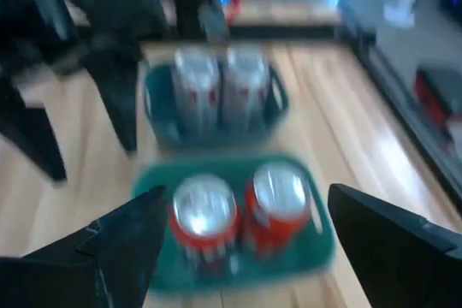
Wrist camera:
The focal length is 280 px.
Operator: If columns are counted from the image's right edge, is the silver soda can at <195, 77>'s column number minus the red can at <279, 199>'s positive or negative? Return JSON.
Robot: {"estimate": "positive"}
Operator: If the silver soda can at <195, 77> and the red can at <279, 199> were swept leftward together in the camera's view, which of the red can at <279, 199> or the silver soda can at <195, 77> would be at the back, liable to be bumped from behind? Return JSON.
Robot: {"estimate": "the red can"}
